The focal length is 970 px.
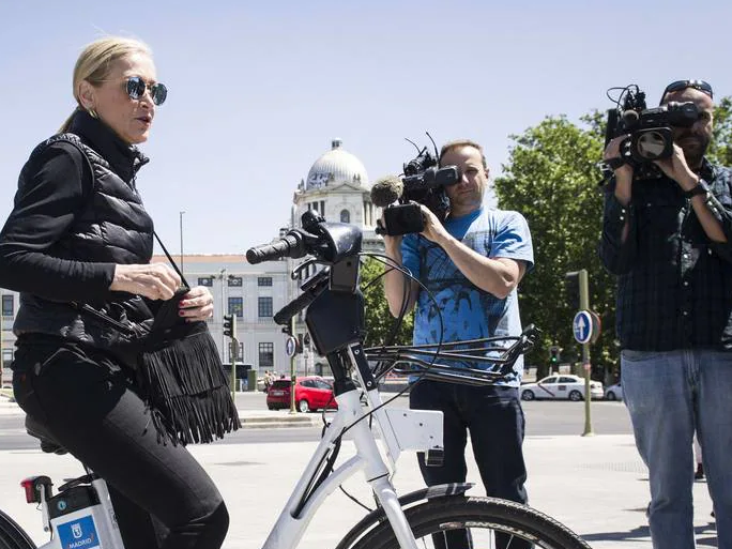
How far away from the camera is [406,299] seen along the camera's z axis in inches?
131

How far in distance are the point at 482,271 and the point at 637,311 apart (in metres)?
0.78

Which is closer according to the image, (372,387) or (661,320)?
(372,387)

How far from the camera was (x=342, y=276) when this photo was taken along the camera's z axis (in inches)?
100

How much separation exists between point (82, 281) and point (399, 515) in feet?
3.29

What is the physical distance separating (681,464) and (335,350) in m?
2.40

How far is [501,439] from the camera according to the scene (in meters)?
4.33

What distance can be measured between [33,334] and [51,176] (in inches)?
16.7

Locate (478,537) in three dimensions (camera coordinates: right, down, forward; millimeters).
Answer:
(290, 678, 2492)

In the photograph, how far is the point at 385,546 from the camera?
7.98ft

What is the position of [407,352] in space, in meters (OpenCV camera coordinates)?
(0.11, 0.21, 2.60)

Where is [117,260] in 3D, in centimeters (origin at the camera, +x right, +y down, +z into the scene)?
(-69, -4, 265)

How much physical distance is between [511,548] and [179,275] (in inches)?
42.9

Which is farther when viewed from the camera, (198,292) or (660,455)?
(660,455)

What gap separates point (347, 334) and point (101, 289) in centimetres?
66

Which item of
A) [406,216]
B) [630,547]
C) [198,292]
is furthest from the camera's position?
[630,547]

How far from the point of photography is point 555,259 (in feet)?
167

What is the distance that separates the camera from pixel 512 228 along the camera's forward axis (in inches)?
183

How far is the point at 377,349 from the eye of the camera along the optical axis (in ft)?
8.51

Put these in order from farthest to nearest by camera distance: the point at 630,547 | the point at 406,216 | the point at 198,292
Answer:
the point at 630,547 → the point at 406,216 → the point at 198,292

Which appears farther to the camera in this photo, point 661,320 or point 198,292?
point 661,320

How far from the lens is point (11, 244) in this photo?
2461 mm

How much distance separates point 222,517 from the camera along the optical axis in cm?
251
